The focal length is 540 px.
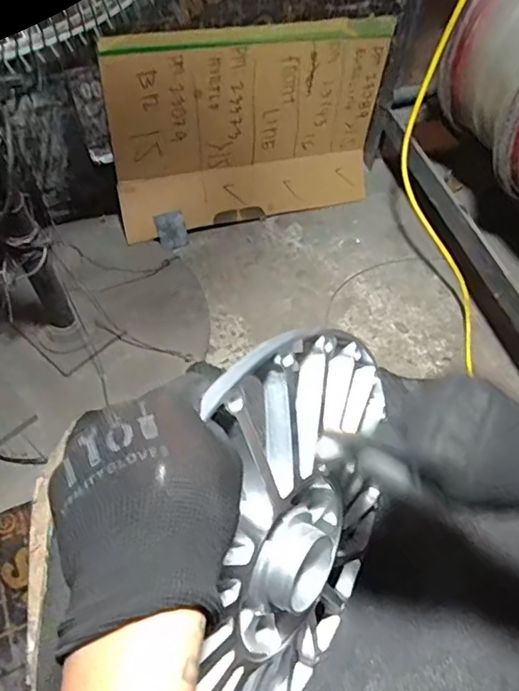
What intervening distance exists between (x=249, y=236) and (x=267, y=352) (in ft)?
2.570

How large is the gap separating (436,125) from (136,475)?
114.5 cm

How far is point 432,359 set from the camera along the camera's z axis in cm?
94.7

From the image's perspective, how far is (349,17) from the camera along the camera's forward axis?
0.917m

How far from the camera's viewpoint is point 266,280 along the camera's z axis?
3.384ft

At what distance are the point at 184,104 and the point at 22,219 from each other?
426 mm

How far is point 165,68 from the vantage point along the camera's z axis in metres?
0.877

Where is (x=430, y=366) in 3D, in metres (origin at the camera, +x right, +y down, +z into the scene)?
(0.301, 0.037, 0.941)

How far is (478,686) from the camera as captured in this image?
52.0 cm

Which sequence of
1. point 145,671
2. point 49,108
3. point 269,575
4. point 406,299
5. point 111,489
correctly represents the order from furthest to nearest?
1. point 406,299
2. point 49,108
3. point 269,575
4. point 111,489
5. point 145,671

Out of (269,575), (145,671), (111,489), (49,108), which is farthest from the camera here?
(49,108)

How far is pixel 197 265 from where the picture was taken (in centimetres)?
103.9

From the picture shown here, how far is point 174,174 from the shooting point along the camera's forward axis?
3.387 feet

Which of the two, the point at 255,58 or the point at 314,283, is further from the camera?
the point at 314,283

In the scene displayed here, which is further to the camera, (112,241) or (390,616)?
(112,241)

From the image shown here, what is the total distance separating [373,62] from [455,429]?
2.830ft

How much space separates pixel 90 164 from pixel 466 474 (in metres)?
0.875

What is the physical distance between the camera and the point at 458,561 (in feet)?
1.967

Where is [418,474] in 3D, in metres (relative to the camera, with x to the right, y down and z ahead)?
(0.109, 0.088, 0.368)

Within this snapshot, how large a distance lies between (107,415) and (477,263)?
2.603ft

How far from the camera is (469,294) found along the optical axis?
3.214 feet

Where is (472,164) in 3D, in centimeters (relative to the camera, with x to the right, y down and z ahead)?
(44.4, -37.7, 112.0)
